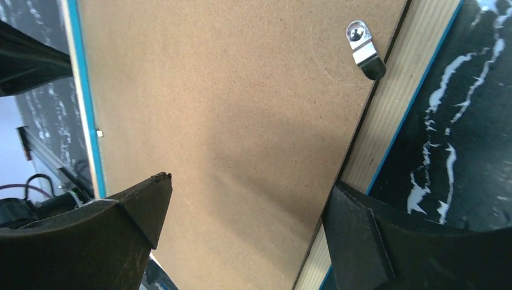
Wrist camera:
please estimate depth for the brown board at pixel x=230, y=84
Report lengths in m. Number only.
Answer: 0.163
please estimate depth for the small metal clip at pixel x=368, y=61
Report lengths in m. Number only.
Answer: 0.105
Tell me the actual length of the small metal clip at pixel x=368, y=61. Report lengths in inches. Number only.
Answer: 1.1
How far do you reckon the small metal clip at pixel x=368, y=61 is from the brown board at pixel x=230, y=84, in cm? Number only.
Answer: 8.5
